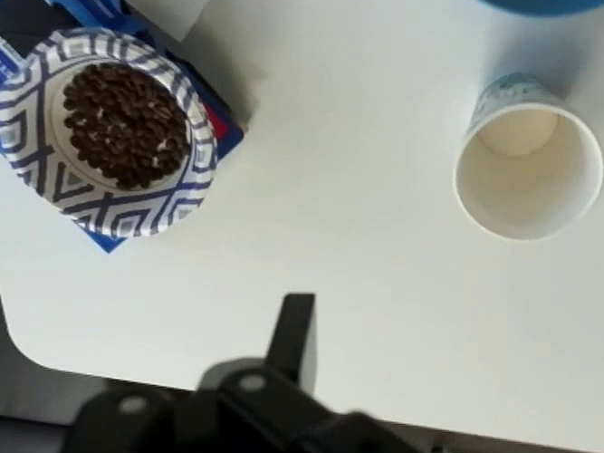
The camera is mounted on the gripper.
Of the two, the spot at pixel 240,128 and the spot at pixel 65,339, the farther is the spot at pixel 65,339.
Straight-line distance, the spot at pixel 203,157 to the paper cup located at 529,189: 230mm.
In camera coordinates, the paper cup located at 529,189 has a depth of 452mm.
